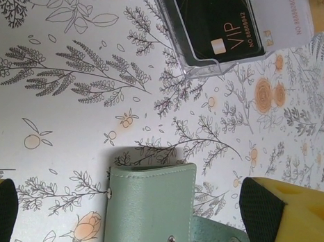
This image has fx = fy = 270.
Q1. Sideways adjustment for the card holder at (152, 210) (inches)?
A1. right by 0.7 in

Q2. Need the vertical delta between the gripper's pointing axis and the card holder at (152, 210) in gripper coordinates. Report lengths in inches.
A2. down by 2.8 in

